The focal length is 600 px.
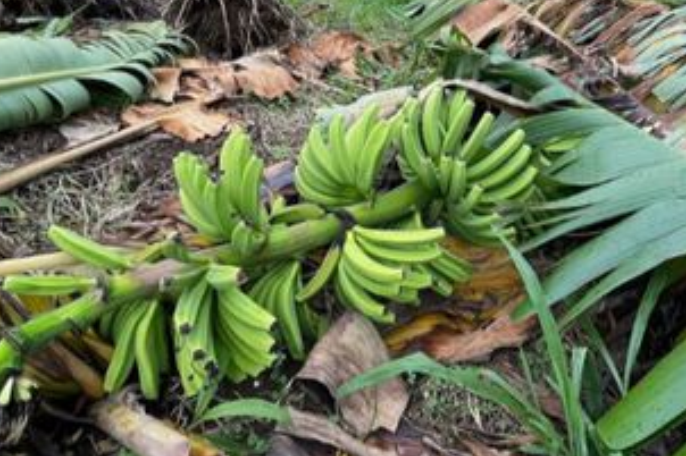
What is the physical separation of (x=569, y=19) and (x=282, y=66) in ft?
2.61

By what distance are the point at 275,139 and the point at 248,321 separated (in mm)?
751

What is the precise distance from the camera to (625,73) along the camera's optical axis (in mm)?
1162

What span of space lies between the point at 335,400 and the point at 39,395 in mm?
288

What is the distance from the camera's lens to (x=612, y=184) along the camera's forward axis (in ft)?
2.50

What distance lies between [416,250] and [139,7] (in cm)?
176

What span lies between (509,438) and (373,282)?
0.23 m

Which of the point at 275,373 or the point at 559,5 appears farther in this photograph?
the point at 559,5

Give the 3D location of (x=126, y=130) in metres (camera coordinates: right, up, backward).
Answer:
(-0.44, 0.21, -1.30)

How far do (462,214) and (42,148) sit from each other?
960mm

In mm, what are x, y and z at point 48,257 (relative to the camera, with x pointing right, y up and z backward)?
(-328, -29, -742)

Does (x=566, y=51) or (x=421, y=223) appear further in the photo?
(x=566, y=51)

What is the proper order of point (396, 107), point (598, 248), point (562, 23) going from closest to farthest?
point (598, 248), point (396, 107), point (562, 23)

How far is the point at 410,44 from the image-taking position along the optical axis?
1.88 m

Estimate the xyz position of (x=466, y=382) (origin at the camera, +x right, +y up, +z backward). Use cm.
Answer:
(12, -15, -59)

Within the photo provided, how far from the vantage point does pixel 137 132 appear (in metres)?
1.31

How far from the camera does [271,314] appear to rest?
70 centimetres

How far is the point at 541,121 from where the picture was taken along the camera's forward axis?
932 millimetres

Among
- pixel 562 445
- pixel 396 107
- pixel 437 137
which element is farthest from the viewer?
pixel 396 107

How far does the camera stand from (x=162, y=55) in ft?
5.54

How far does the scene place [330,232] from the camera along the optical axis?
0.80 meters

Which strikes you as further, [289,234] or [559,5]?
[559,5]

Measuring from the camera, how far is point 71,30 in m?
1.86
